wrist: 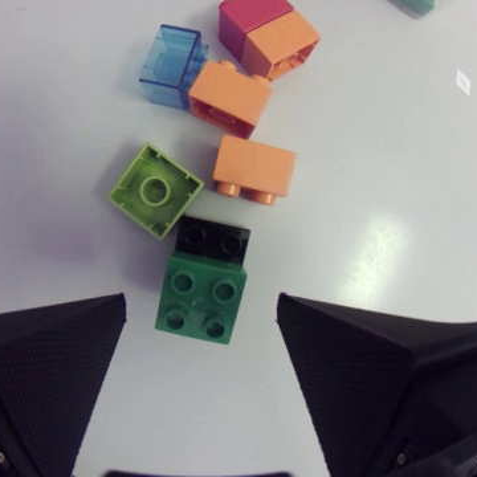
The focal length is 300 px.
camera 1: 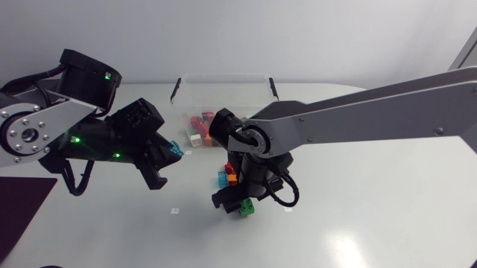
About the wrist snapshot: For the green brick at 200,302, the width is 1.2 inches.
